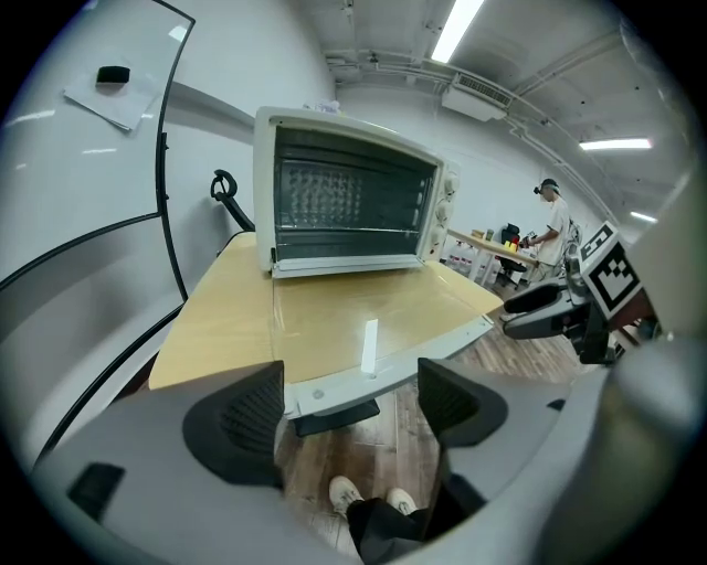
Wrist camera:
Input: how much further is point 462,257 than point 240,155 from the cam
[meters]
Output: Close to 1.81 meters.
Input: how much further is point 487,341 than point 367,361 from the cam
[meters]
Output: Close to 1.05 meters.
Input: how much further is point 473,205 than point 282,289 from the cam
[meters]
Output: Close to 2.33 meters.
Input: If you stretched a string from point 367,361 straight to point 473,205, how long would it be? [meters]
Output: About 3.65 meters, straight-line.
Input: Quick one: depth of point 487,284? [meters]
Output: 2.60 meters or so.
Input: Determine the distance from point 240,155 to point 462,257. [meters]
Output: Roughly 3.54 meters in a straight line.
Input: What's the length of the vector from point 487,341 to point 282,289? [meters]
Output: The distance is about 1.72 meters.
